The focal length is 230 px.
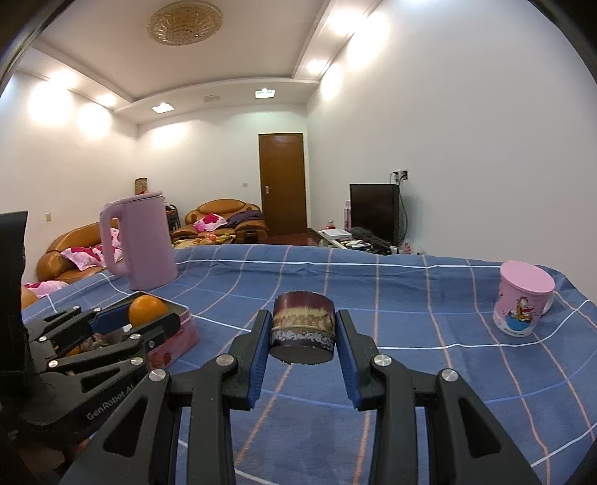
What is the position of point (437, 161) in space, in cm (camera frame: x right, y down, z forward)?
(84.3, -58.8, 114.3)

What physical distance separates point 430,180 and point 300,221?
3.517 metres

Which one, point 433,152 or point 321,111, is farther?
point 321,111

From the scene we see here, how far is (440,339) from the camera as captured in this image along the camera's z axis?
242 mm

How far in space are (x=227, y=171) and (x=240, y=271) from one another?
416.9cm

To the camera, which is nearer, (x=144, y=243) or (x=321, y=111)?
(x=144, y=243)

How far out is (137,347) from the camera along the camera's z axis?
0.100 m

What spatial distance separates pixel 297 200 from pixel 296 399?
4.530 m

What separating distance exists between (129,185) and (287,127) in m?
3.348

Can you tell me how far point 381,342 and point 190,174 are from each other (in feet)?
15.089

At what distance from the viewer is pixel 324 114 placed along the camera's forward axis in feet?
10.003

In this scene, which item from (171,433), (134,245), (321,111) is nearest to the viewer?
(171,433)

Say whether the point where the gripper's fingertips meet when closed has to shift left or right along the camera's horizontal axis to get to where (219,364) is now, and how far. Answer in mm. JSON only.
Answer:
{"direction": "left", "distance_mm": 31}

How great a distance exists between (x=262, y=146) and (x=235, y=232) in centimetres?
204.5

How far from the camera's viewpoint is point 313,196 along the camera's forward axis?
4.246 meters

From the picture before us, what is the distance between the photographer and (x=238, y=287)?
1.417ft

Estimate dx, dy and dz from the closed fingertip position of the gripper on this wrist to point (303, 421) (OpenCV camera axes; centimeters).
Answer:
(0.1, 10.5, 3.2)

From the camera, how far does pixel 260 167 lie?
4.188m

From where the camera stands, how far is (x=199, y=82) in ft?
8.652

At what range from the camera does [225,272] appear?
0.475 meters

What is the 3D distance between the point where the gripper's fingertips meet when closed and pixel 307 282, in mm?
277

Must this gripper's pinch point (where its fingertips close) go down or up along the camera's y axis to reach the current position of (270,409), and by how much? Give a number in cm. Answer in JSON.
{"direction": "down", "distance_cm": 10.3}

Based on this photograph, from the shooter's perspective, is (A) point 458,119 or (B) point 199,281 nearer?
(B) point 199,281

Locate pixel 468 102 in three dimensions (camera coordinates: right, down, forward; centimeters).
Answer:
(88.9, -81.7, 75.7)

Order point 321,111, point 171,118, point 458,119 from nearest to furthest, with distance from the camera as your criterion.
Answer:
point 458,119 < point 321,111 < point 171,118

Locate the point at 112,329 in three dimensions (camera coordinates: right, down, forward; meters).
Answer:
(-0.152, 0.060, 0.132)

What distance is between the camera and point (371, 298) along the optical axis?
359mm
